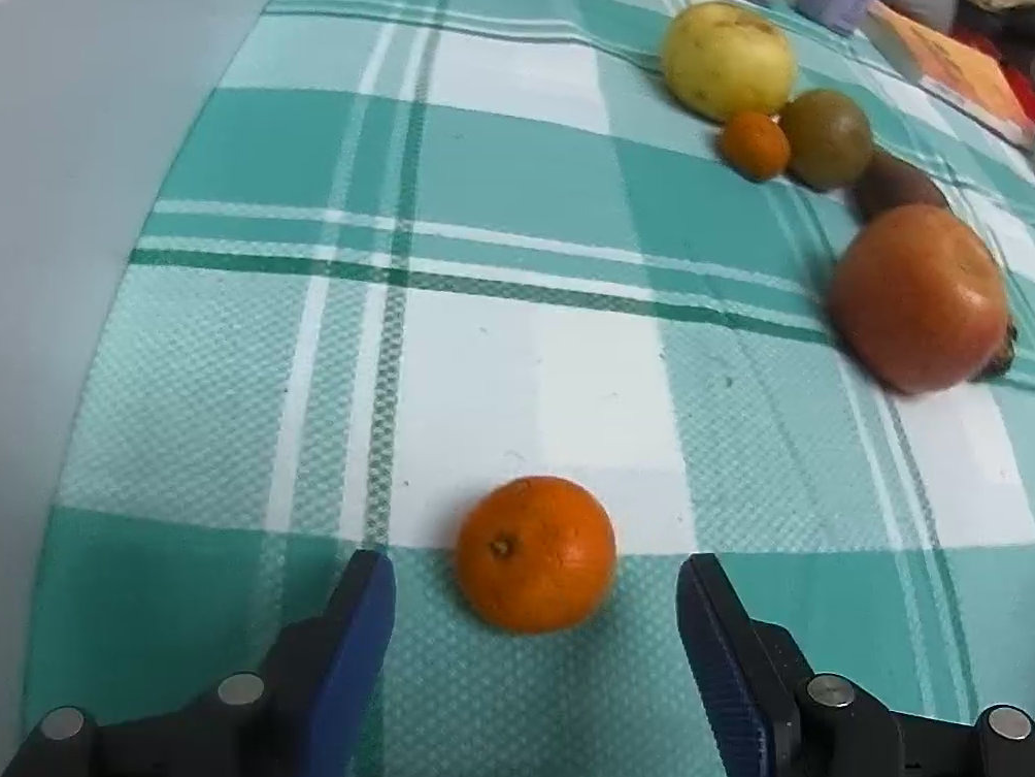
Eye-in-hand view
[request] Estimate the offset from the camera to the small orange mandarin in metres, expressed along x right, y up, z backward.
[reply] (0.001, -0.029, -0.121)
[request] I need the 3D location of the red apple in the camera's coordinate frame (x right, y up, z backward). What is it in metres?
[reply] (0.128, 0.034, -0.180)
